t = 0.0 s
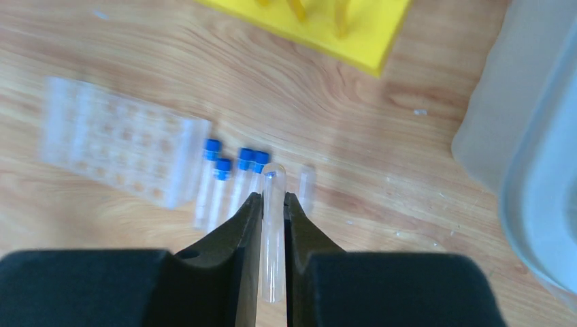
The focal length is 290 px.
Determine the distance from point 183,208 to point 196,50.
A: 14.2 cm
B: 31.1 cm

A: 14.2 cm

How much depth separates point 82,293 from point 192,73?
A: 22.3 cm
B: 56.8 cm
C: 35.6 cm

A: 22.3 cm

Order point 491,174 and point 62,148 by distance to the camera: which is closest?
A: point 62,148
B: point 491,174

B: point 491,174

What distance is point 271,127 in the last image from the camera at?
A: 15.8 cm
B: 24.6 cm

B: 24.6 cm

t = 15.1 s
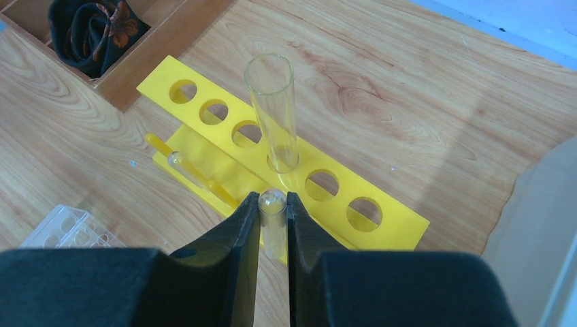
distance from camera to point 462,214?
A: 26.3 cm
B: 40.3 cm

A: 26.3 cm

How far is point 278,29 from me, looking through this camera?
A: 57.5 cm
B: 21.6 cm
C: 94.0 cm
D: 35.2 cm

D: 35.2 cm

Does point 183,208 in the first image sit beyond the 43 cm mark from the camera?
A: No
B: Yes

A: No

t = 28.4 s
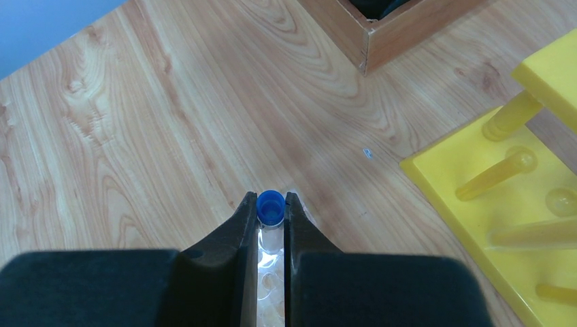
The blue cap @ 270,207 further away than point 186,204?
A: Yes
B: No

B: No

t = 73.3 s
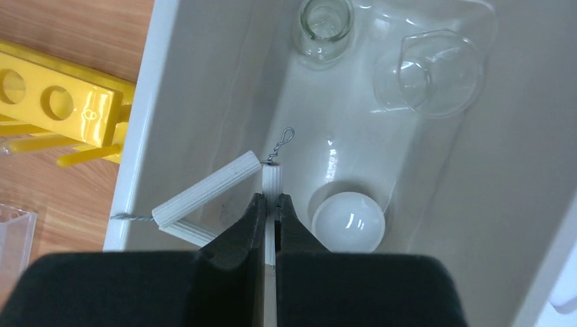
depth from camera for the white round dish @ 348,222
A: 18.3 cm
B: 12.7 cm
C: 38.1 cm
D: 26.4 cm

D: 26.4 cm

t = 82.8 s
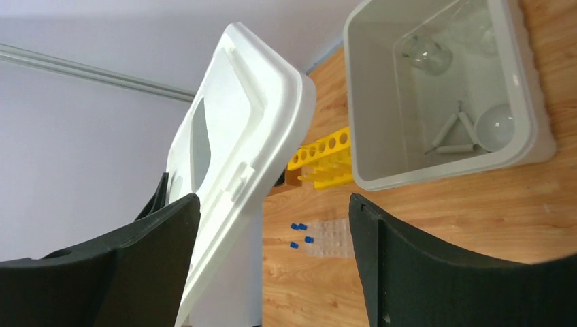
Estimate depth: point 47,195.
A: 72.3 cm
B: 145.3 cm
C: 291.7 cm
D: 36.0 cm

A: 72.3 cm

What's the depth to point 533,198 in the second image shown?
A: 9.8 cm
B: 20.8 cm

B: 20.8 cm

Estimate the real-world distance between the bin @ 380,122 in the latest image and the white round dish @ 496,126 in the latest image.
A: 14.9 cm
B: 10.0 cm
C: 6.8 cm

A: 14.9 cm

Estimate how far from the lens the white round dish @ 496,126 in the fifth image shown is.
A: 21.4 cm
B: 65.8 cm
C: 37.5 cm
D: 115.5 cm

C: 37.5 cm

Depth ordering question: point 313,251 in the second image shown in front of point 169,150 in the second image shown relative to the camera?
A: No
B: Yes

B: Yes

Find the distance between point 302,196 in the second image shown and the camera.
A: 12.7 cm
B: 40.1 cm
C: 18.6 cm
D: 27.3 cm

C: 18.6 cm

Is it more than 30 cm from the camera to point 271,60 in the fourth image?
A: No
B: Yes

A: No

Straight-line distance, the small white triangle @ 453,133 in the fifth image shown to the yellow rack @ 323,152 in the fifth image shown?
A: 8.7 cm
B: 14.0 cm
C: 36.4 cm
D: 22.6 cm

D: 22.6 cm

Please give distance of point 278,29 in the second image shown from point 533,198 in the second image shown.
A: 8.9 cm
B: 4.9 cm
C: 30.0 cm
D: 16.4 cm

C: 30.0 cm

